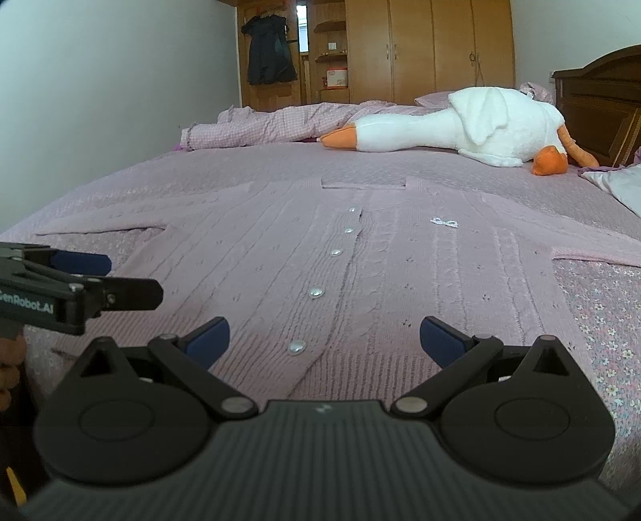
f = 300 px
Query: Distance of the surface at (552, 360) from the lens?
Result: approx. 6.7 centimeters
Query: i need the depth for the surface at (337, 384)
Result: approx. 16.6 centimeters
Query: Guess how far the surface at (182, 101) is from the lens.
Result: approx. 263.8 centimeters
